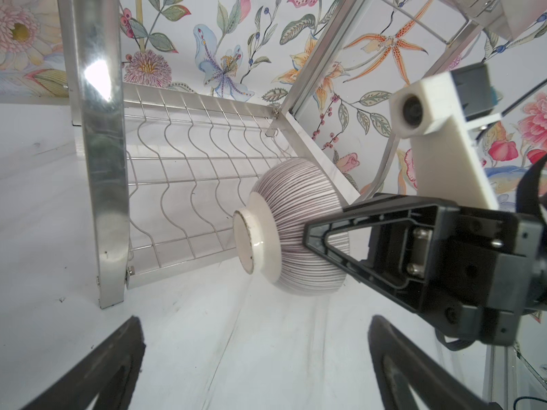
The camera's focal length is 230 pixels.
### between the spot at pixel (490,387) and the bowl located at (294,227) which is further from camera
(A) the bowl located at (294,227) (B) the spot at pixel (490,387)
B

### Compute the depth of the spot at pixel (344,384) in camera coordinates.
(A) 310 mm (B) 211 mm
A

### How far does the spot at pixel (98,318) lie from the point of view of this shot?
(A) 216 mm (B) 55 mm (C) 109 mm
A

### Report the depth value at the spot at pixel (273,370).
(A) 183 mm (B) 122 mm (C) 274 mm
C

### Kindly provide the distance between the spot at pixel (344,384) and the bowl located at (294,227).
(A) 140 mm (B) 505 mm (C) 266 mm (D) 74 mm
C

